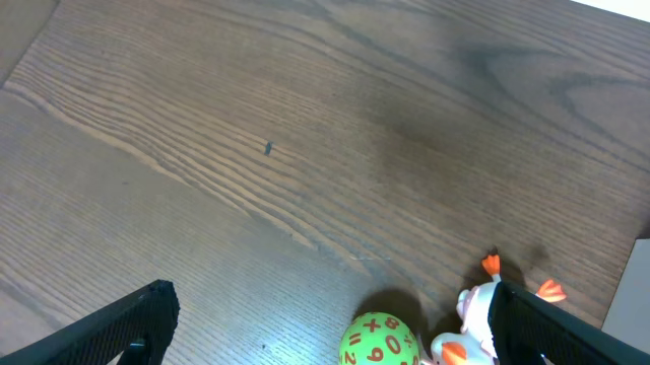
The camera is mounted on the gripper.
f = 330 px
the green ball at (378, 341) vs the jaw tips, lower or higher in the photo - lower
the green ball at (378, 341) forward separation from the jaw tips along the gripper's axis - 10.2 centimeters
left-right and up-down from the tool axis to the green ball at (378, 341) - 4.0 centimeters right; 14.8 centimeters down
